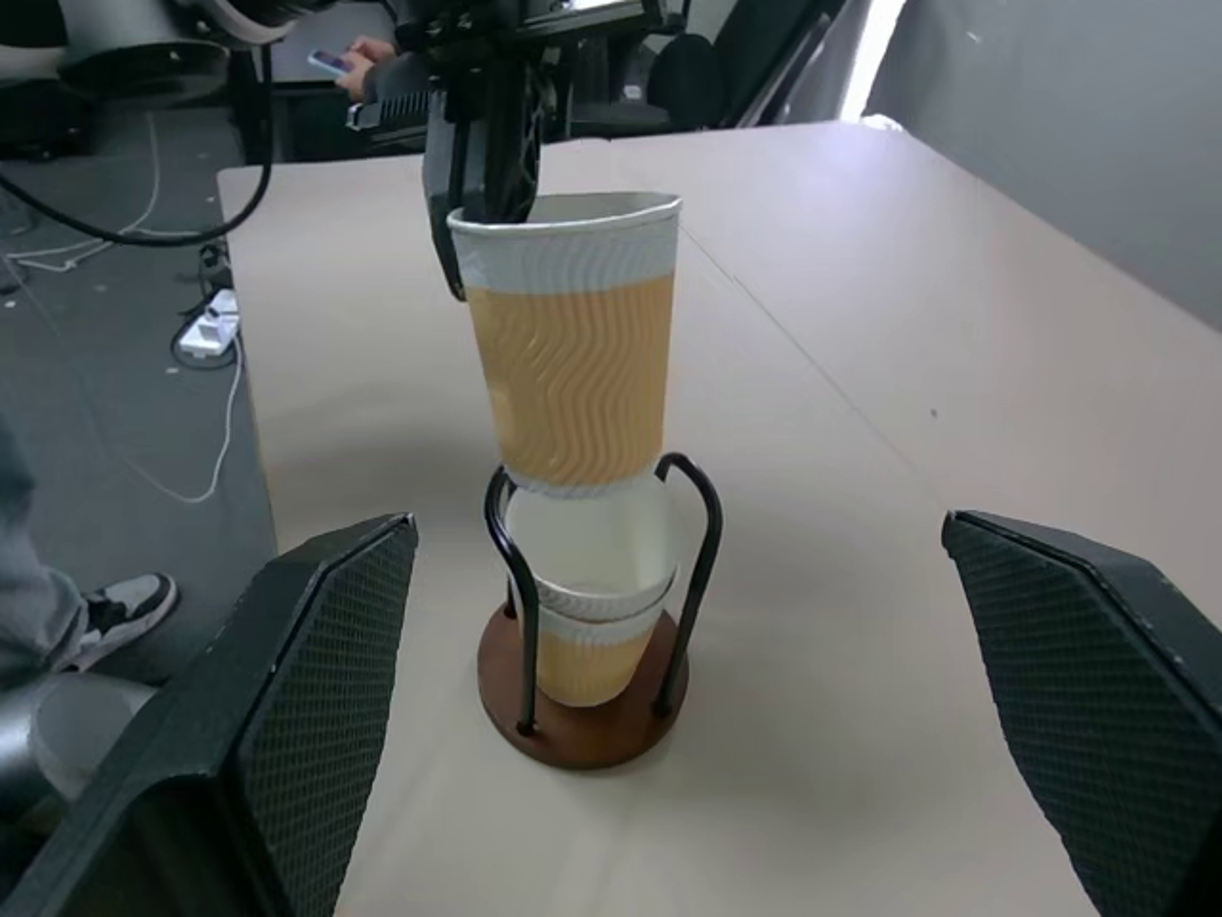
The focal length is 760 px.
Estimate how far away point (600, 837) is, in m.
0.315
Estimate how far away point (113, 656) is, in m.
1.097
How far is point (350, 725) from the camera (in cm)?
7.7
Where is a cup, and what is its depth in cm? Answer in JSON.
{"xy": [569, 287], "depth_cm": 20.5}
